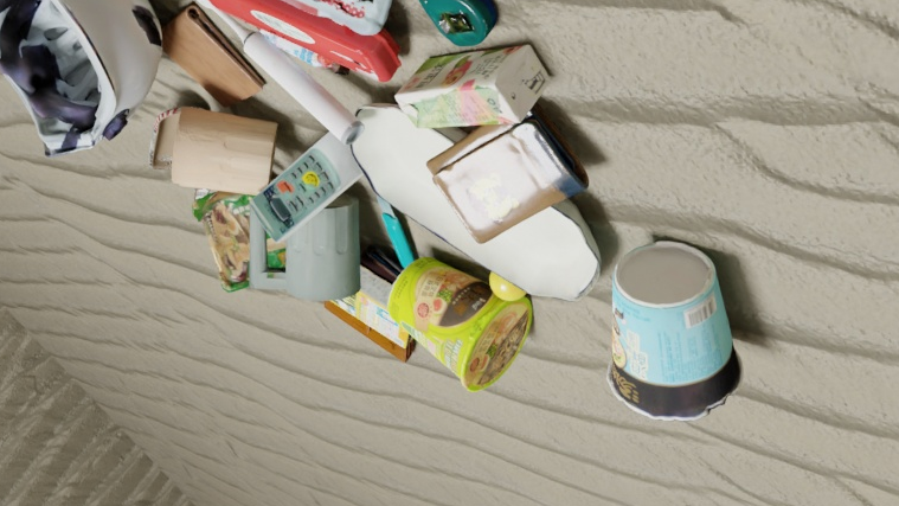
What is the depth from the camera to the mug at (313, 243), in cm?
118.3
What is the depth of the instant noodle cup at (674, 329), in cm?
89.9
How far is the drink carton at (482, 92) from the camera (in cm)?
86.9
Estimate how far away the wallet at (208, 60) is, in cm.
115.3
